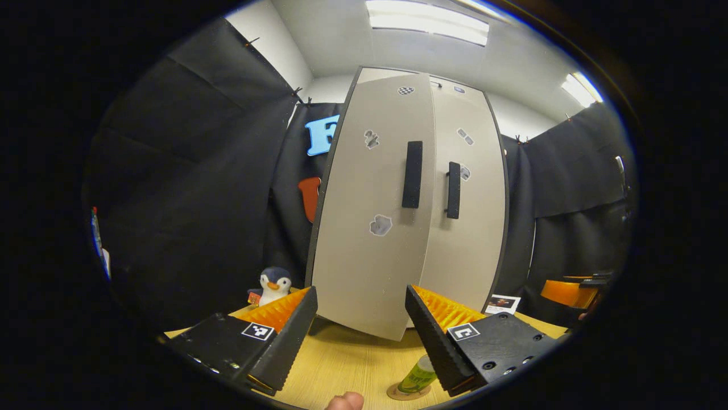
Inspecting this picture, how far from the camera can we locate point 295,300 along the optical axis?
0.387ft

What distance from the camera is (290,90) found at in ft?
3.237

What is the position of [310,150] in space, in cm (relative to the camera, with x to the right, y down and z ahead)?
(-33.9, -41.7, 108.3)

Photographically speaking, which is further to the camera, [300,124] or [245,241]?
[300,124]

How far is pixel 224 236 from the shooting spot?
25.97 inches

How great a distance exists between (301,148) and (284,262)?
82.8 cm

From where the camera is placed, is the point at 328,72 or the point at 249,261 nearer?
the point at 249,261

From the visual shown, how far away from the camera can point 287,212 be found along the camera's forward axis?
3.289 ft

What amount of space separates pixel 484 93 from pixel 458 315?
0.806 m

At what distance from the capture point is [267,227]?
0.971 meters

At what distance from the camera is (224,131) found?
57.9 cm

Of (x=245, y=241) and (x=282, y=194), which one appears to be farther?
(x=282, y=194)

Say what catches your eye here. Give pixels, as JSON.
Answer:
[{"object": "green bottle", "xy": [418, 375]}, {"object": "round coaster", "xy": [397, 393]}, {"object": "toy penguin", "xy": [274, 285]}, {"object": "book", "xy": [501, 303]}]

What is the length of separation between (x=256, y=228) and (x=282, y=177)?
14.92 inches

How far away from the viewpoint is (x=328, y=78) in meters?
1.809

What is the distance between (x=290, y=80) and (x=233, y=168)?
157.1 centimetres

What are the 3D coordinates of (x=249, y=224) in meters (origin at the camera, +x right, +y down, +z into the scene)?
(-0.607, 0.099, 0.839)

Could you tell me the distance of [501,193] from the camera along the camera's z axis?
40.7cm
